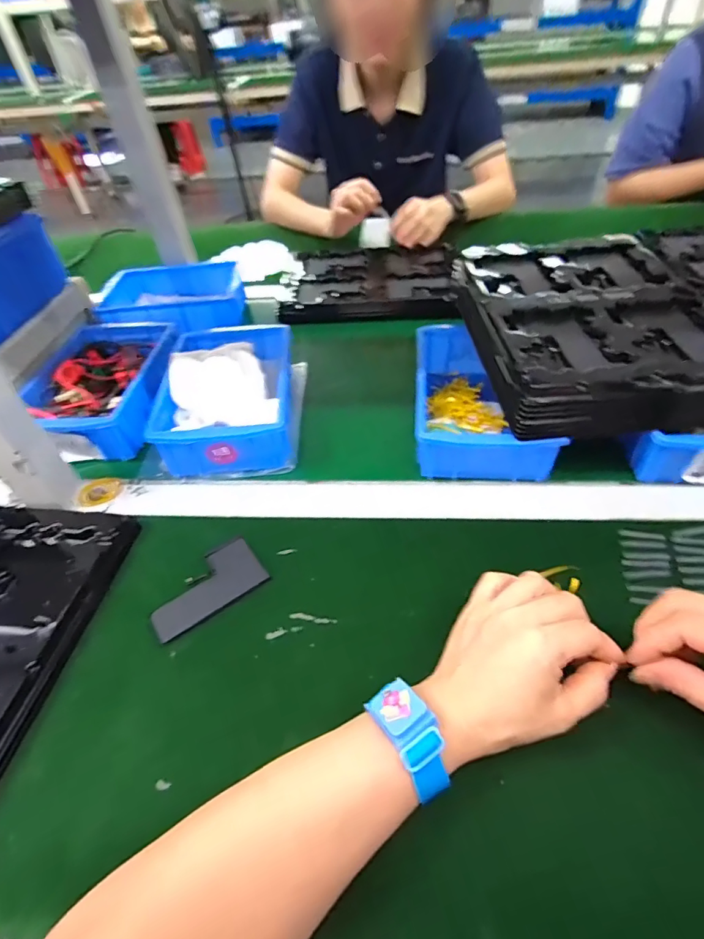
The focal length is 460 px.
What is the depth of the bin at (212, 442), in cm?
52.2
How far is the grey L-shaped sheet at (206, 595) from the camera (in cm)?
38.8
